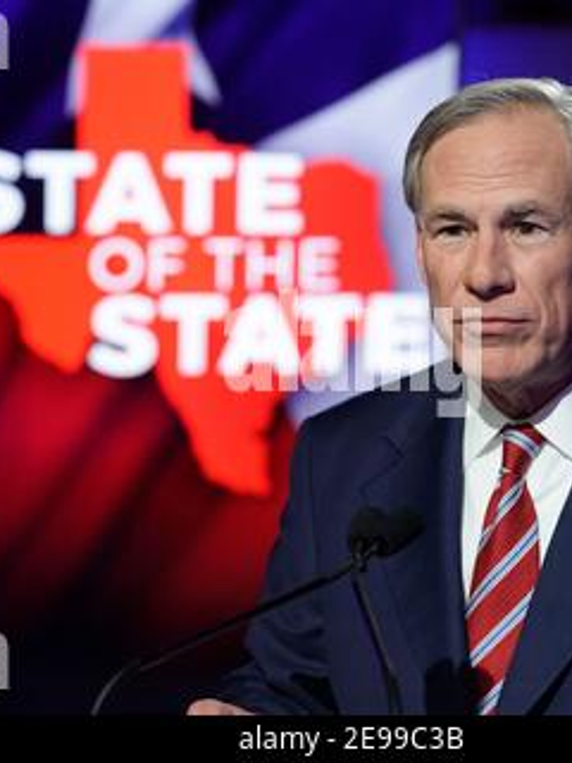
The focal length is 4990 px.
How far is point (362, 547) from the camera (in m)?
3.542
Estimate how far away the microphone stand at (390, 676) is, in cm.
354.0
